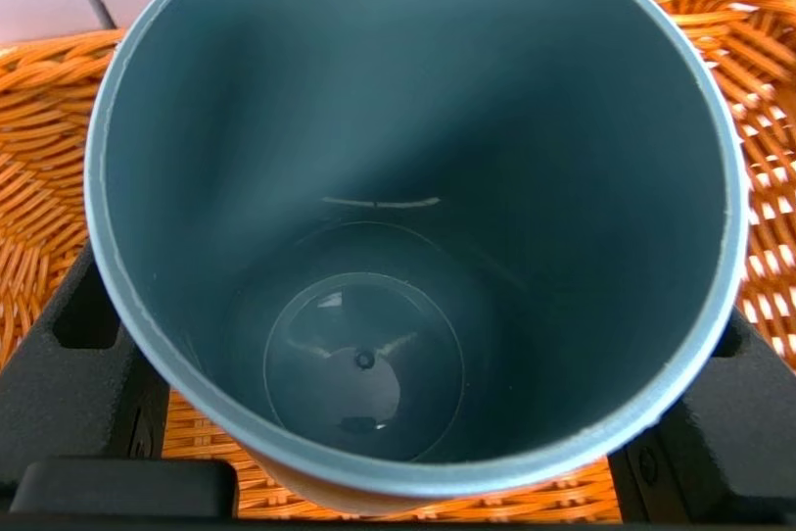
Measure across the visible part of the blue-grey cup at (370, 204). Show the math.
Physical size ≈ 7.0 cm
Edge pixels: (95, 250), (735, 145)
Apparent size = √((735 - 95)² + (250 - 145)²) = 649 px
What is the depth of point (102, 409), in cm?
7.2
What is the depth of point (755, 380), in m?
0.07
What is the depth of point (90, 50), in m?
0.18
